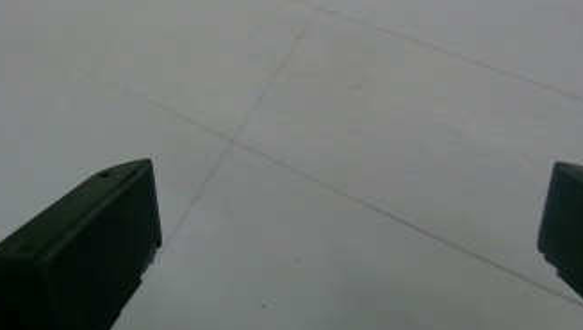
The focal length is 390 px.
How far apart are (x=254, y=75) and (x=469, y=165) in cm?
11.7

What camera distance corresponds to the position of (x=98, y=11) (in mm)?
237

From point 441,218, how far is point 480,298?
0.04 meters

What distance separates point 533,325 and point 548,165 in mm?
70

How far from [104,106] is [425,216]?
17.3 cm

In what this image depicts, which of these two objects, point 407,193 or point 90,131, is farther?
point 90,131

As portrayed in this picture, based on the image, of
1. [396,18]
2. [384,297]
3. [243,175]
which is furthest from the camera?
[396,18]

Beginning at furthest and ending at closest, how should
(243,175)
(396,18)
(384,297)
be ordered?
(396,18)
(243,175)
(384,297)

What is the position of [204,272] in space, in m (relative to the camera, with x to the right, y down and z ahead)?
(-0.038, 0.046, 0.172)

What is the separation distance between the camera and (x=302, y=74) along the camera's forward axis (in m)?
0.20

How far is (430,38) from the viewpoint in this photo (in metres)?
0.20

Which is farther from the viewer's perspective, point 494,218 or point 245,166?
point 245,166

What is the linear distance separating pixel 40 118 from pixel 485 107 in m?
0.23

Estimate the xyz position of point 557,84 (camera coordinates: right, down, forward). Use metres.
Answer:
(0.132, -0.040, 0.184)

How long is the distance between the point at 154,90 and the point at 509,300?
19.6 centimetres

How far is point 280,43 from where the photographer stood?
21.3 cm

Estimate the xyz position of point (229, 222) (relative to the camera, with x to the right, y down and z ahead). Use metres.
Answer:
(-0.028, 0.026, 0.179)

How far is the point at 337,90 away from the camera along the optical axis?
0.649 feet

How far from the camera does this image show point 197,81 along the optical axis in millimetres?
210

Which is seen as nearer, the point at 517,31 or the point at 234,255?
the point at 234,255

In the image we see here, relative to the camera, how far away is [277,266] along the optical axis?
0.555ft

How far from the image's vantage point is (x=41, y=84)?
0.725ft

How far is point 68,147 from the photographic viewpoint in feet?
0.67
